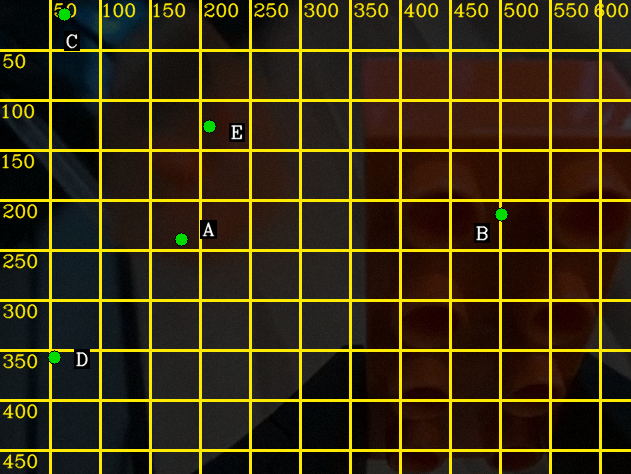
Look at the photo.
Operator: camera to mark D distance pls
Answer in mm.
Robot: It's 2231 millimetres away.
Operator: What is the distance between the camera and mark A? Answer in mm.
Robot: The depth is 438 millimetres.
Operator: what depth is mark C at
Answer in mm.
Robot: Depth: 562 millimetres.
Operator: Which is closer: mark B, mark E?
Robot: It looks like mark B is nearer.
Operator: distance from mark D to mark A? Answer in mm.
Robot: I'd say 2036 millimetres.
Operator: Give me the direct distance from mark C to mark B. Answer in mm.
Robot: 589 millimetres or so.
